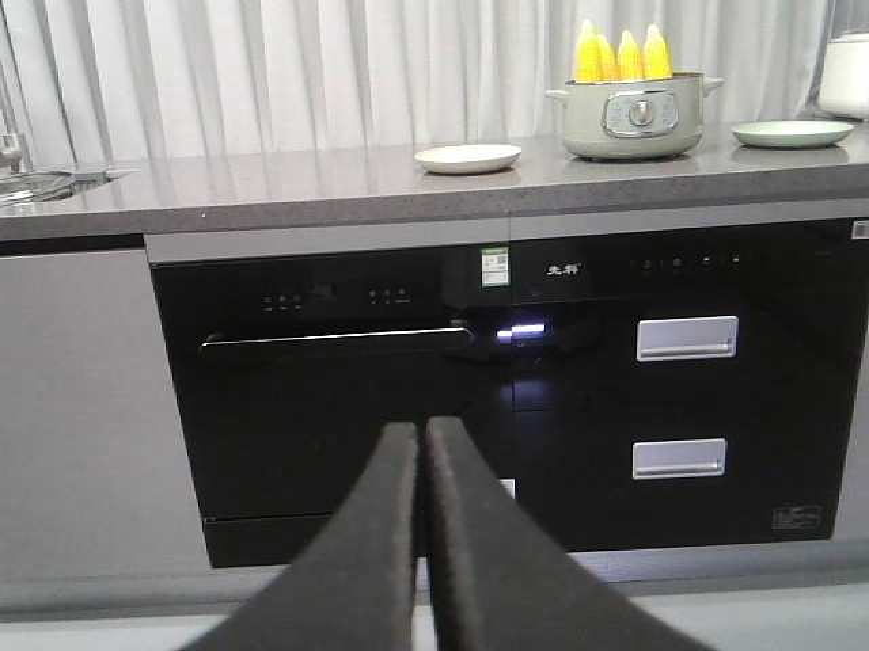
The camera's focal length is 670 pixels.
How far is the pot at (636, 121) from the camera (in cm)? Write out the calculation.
Actual span ≈ 12.3 cm
Opposite edges: (633, 82), (640, 157)
Apparent span = √((640 − 633)² + (157 − 82)²) = 75 px
Depth = focal length × actual span / apparent span = 670 × 12.3 / 75 = 109.9 cm
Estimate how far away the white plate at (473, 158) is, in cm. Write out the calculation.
Actual span ≈ 17.0 cm
Opposite edges: (420, 162), (518, 156)
Apparent span = √((518 − 420)² + (162 − 156)²) = 98 px
Depth = focal length × actual span / apparent span = 670 × 17.0 / 98 = 116.2 cm
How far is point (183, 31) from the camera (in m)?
1.58
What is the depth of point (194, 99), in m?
1.63
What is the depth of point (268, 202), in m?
1.06
